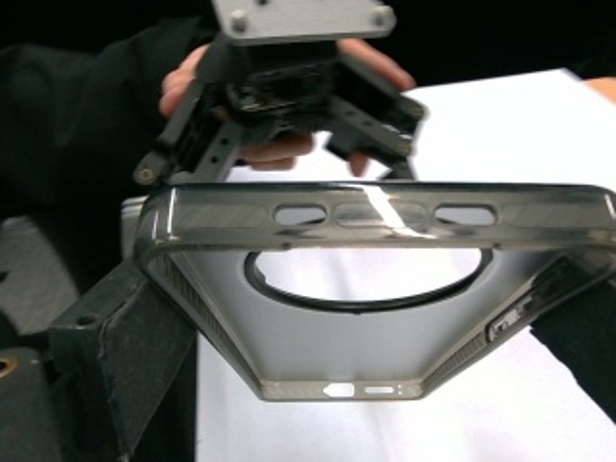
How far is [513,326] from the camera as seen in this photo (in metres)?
0.088

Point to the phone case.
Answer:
(384,289)

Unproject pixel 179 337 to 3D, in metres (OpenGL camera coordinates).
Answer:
(-0.027, -0.023, -0.090)

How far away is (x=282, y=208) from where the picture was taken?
0.060 metres

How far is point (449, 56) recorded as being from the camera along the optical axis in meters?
1.177

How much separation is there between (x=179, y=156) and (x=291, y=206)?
0.483ft

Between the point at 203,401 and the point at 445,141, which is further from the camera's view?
the point at 445,141

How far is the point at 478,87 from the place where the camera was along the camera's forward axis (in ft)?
1.806

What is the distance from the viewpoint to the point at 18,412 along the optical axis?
0.055 meters

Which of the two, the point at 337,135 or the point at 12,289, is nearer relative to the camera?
the point at 337,135

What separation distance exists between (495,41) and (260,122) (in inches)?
49.08

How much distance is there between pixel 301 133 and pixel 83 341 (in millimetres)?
187

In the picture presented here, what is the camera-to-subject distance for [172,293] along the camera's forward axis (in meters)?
0.076

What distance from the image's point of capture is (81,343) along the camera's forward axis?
0.209 feet

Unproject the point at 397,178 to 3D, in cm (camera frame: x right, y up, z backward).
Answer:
(4.7, 2.8, -21.6)

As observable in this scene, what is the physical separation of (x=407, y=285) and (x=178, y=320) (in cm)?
25.6

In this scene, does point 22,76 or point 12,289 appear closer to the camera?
point 22,76

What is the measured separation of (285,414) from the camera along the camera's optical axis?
258 millimetres
